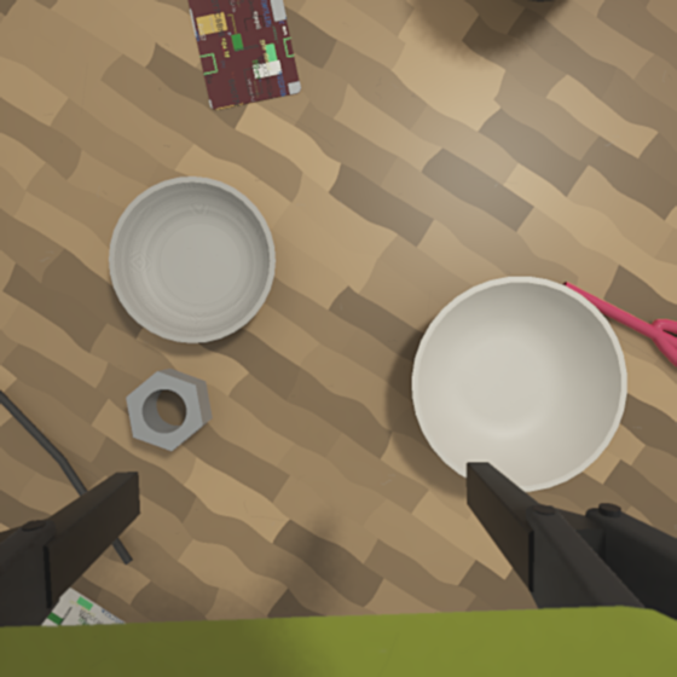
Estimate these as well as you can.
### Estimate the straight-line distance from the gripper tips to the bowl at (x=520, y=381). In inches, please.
Something like 6.7 in.

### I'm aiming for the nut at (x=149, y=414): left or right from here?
Left, no doubt.

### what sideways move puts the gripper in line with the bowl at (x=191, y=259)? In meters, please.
For the bowl at (x=191, y=259): 0.072 m left.

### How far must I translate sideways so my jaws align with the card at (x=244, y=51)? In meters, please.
0.041 m left, approximately.

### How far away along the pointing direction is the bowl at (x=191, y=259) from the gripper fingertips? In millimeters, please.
Looks like 125 mm.

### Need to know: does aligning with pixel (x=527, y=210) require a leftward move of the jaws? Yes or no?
no

